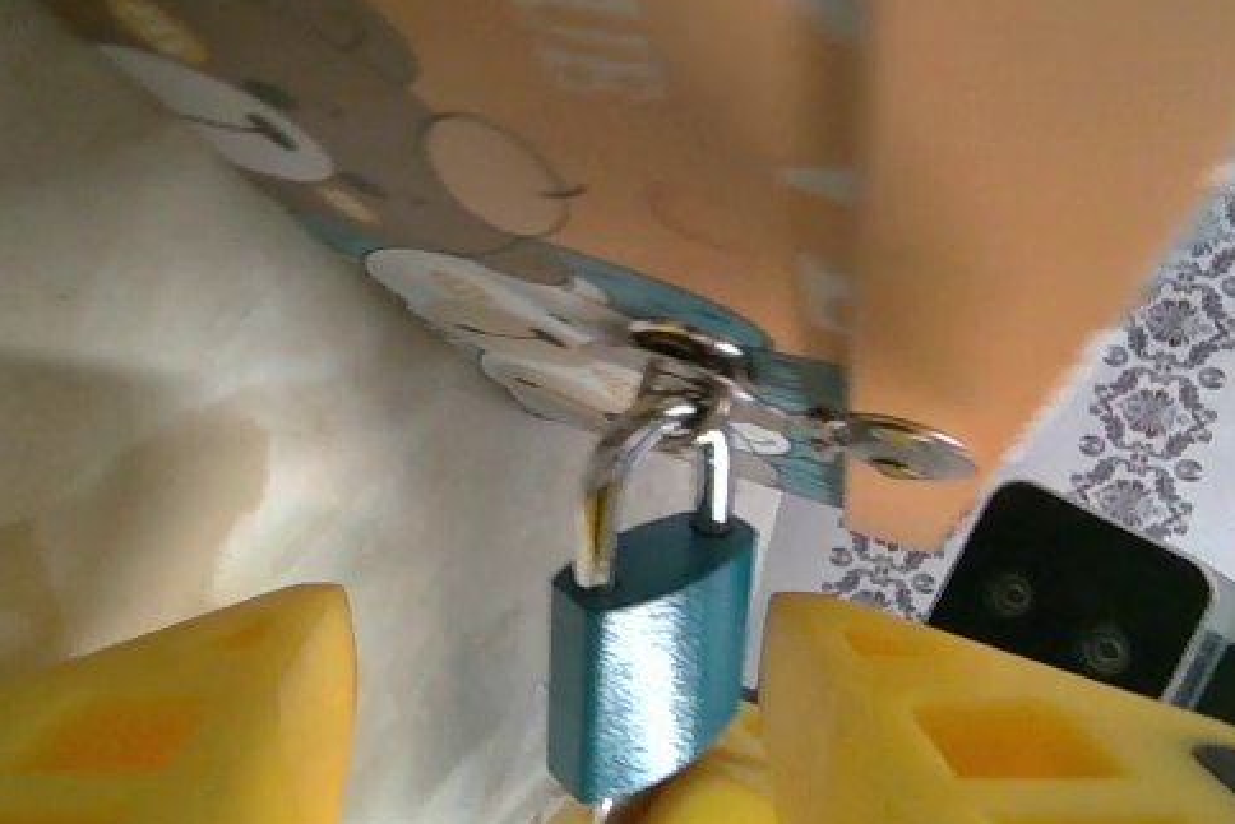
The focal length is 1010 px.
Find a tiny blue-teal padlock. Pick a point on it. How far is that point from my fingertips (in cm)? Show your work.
Where the fingertips would meet: at (558, 640), depth ≈ 9.4 cm
Tiny blue-teal padlock: at (649, 608), depth ≈ 10.2 cm
Ahead = object depth − fingertip depth = 10.2 − 9.4 = 0.8 cm
Right of the fingertips ≈ 0.9 cm
Down from the fingertips ≈ 0.0 cm
Straight-line distance = √(ahead² + right² + down²) = √(0.8² + 0.9² + 0.0²) = 1.2 cm
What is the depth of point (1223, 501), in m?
0.618
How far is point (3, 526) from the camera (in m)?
0.080
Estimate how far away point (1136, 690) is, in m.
0.167
